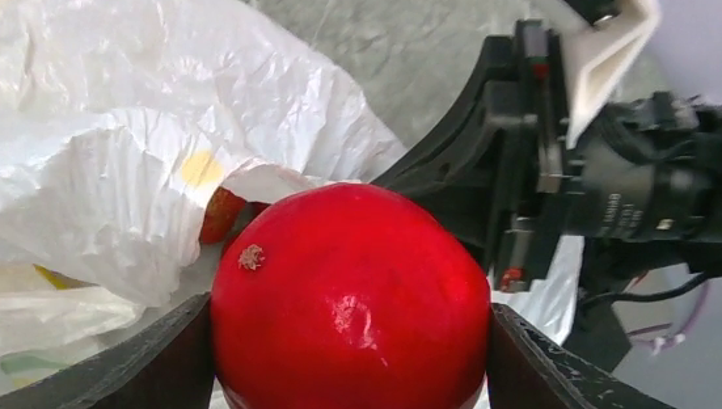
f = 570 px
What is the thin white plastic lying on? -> A grey surface
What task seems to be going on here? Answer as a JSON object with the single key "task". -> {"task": "moving a red round fruit into or out of a plastic bag"}
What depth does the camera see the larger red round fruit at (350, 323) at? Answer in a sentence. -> It's roughly 0.118 m from the lens.
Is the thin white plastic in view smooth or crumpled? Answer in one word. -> Crumpled
